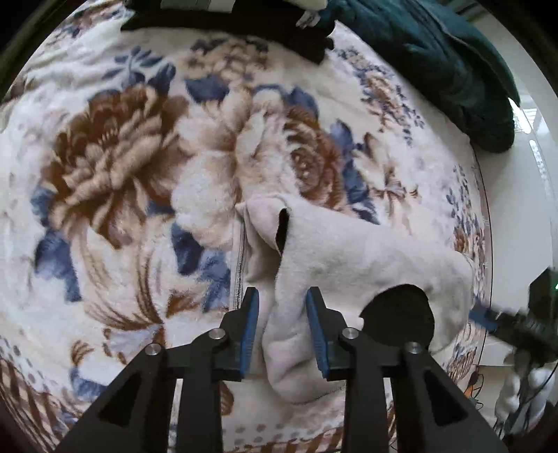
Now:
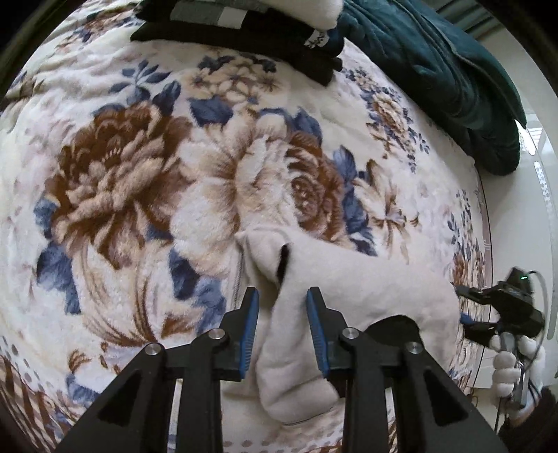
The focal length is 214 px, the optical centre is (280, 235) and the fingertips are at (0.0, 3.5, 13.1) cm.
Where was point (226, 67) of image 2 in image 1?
[219, 48]
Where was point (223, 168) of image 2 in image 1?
[222, 141]
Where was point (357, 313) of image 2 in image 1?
[361, 282]
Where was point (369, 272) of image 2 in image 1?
[373, 240]
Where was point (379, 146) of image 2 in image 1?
[374, 120]
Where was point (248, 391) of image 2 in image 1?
[254, 369]
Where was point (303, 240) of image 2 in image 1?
[303, 206]
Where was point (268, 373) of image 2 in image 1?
[273, 347]
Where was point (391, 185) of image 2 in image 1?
[389, 158]
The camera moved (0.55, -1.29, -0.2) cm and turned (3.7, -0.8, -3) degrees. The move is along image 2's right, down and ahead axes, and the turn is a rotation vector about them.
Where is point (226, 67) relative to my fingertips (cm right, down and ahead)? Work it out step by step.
In image 1: (219, 48)
Lens distortion: too large to triangulate
Depth ≈ 17.8 cm
Right of the camera ≈ -6.1 cm
Down from the camera ≈ -18.8 cm
Offset = (right, down, depth) - fingertips = (-6.1, -18.8, 17.8) - (0.0, 3.5, 13.1) = (-6.1, -22.3, 4.7) cm
Is that point where the fingertips would close? no
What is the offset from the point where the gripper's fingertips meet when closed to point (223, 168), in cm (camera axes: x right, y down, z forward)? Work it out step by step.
In image 1: (222, 141)
Lens distortion: too large to triangulate
Depth ≈ 16.1 cm
Right of the camera ≈ -4.6 cm
Down from the camera ≈ -5.4 cm
Offset = (right, down, depth) - fingertips = (-4.6, -5.4, 16.1) - (0.0, 3.5, 13.1) = (-4.6, -8.9, 3.0) cm
Is that point where the fingertips would close? no
